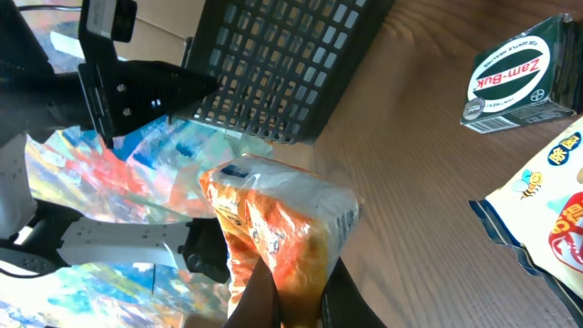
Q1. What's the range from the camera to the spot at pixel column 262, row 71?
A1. 19.9 in.

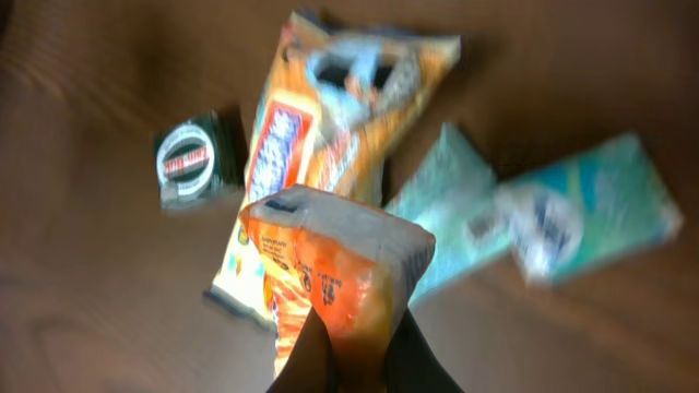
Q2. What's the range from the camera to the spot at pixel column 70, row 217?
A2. 13.5 in.

